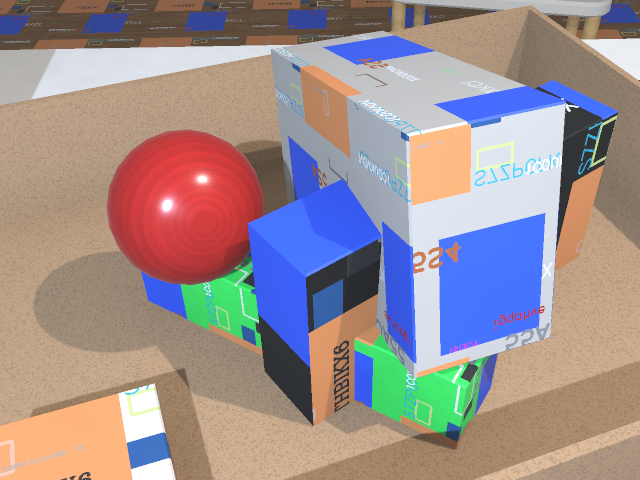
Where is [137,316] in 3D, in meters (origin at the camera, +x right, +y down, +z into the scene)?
(-0.094, 0.040, 0.386)

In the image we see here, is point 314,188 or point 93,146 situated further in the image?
point 93,146

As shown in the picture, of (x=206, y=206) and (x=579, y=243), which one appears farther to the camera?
(x=579, y=243)

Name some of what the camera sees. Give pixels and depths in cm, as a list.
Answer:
- box (433, 187): 25.6 cm

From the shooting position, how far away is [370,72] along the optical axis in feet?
1.04

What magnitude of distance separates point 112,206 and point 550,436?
8.34 inches

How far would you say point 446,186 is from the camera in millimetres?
257

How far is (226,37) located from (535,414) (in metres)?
2.20

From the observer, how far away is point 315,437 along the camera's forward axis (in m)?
0.33

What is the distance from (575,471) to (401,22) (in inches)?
55.04

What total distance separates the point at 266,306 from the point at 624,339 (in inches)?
7.09

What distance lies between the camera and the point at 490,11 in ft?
8.12

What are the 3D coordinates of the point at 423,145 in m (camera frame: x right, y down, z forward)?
(0.034, -0.031, 0.248)

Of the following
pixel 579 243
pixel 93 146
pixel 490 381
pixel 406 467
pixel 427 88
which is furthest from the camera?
pixel 93 146

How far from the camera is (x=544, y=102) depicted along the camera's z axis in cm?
26.2

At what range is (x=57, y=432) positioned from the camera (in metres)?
0.30

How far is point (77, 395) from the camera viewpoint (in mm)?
348

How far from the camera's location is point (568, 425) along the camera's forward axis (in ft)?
1.08
